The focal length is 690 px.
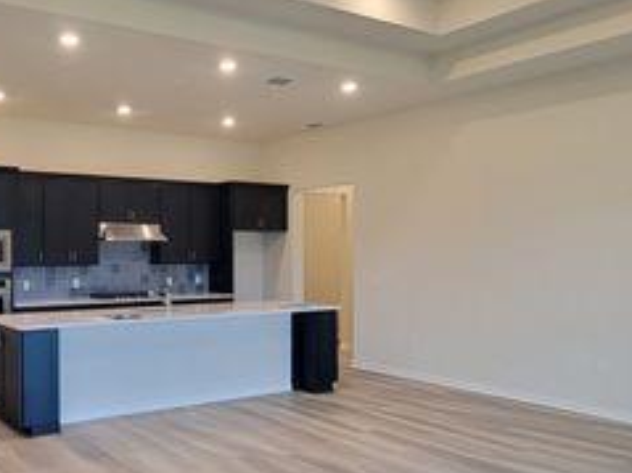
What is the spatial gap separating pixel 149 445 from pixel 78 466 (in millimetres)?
649

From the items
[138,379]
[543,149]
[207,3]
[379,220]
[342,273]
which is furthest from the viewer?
[342,273]

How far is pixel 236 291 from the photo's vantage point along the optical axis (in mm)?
9126

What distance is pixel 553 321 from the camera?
257 inches

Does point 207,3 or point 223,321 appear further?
point 223,321

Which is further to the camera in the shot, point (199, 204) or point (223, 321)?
point (199, 204)

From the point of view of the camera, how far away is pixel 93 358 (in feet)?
17.4

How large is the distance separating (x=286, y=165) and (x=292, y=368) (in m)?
3.32

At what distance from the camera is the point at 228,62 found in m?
5.41

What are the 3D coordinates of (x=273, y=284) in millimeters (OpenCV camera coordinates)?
(-619, 650, 9442)

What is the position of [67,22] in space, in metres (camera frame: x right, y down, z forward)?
(-1.60, -1.39, 4.21)

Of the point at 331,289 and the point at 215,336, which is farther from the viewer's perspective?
the point at 331,289

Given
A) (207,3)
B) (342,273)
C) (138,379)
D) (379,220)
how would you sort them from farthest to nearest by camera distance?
(342,273) > (379,220) > (138,379) > (207,3)

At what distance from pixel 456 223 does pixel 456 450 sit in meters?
2.81

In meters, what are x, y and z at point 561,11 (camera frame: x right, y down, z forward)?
(1.72, -1.64, 5.55)

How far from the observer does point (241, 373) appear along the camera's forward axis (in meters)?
6.38

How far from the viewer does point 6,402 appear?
4967 mm

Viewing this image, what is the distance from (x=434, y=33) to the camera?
580 centimetres

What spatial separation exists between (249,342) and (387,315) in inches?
75.4

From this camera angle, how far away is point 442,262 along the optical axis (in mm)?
7351

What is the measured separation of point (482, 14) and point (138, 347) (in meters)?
3.73

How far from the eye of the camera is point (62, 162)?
7.75 m

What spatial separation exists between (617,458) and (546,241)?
2.13 metres
